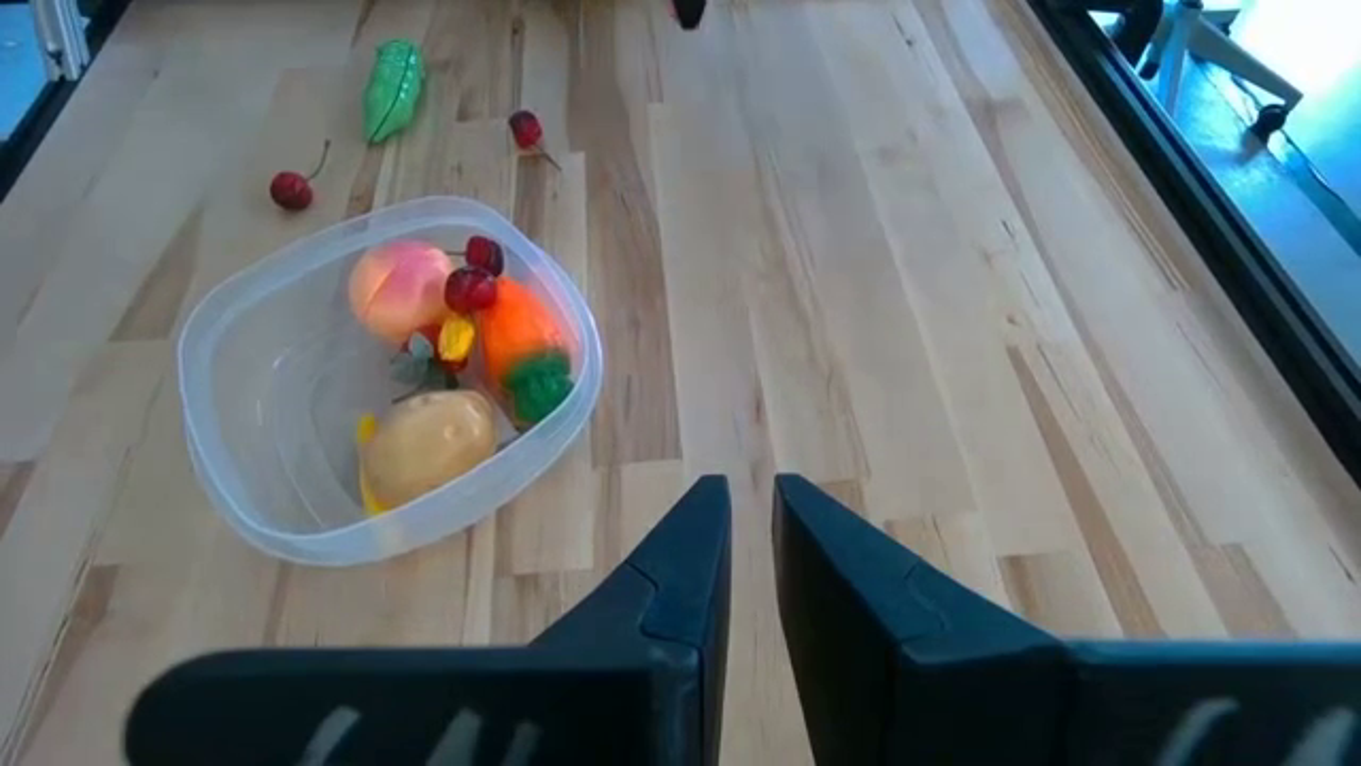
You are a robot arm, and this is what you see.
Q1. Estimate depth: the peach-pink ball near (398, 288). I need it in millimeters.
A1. approximately 331 millimeters

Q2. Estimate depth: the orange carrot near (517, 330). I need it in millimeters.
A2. approximately 327 millimeters

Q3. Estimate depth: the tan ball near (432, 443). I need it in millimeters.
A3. approximately 285 millimeters

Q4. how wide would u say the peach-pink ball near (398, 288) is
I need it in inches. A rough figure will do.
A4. approximately 2 inches

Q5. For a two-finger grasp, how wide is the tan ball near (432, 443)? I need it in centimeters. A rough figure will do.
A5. approximately 4 centimeters

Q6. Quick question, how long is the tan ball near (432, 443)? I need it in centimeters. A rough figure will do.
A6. approximately 6 centimeters

